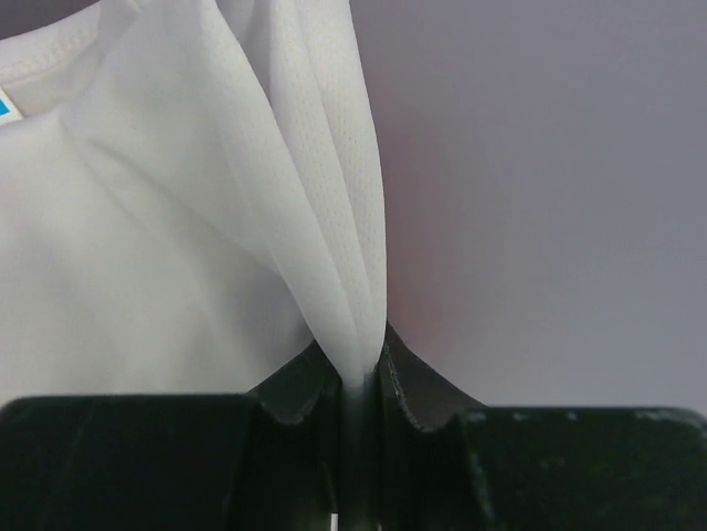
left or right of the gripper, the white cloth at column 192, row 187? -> Left, that's it.
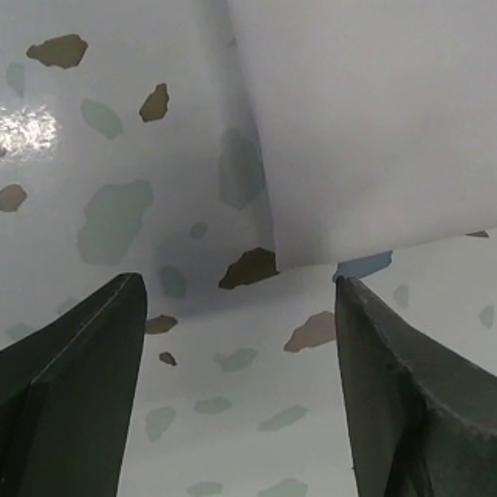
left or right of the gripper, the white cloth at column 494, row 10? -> Right, that's it.
